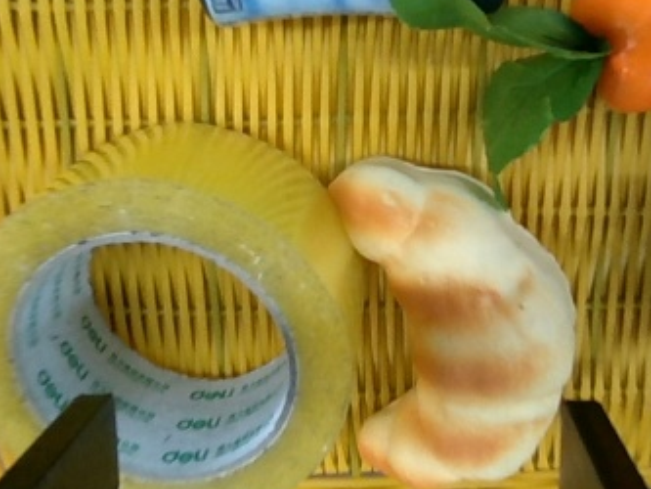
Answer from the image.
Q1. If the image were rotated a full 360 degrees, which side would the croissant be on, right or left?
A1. right

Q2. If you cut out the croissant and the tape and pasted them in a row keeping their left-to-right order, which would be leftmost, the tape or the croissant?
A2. the tape

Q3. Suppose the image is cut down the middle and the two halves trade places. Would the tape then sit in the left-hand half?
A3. no

